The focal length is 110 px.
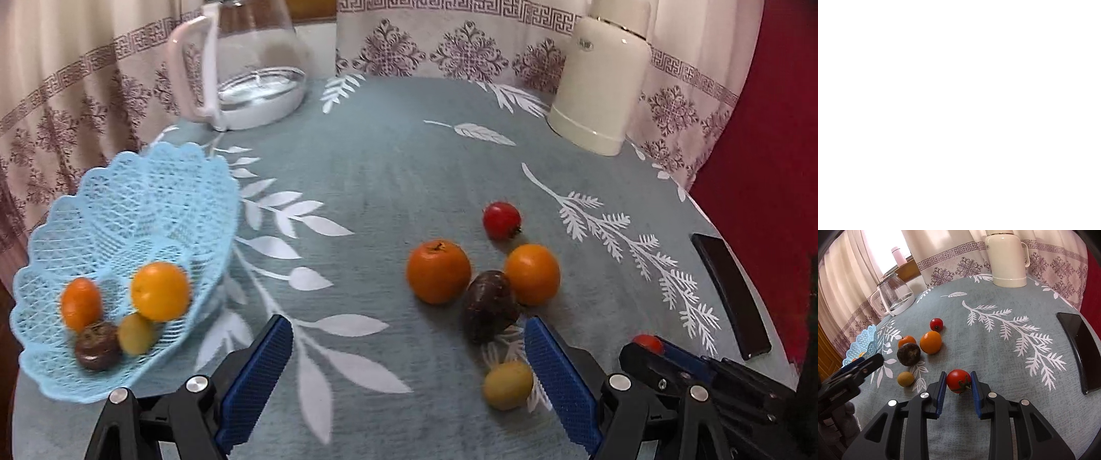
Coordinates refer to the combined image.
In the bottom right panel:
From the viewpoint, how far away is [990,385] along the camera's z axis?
121mm

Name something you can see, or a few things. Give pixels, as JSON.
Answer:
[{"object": "black phone", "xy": [1079, 350]}]

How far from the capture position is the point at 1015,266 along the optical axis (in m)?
0.225

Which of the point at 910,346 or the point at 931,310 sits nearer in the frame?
the point at 910,346

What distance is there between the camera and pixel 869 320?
0.621 meters

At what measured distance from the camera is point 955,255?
411 mm

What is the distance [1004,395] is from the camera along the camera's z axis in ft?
0.349

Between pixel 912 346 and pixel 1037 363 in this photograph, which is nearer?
pixel 1037 363

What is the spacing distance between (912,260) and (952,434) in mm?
738

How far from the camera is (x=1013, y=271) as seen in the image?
238 millimetres

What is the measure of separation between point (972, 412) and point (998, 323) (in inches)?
5.92

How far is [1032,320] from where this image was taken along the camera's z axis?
164mm

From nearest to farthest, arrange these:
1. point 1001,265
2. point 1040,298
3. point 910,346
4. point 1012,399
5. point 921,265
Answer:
point 1012,399 < point 910,346 < point 1040,298 < point 1001,265 < point 921,265

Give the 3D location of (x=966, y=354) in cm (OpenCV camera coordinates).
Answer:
(1.2, 1.2, 16.4)

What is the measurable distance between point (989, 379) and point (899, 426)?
0.360ft

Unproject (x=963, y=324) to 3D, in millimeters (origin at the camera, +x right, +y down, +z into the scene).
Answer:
(9, -44, 214)

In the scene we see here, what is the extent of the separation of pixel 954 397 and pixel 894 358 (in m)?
0.178

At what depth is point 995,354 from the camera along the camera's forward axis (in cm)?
14.6
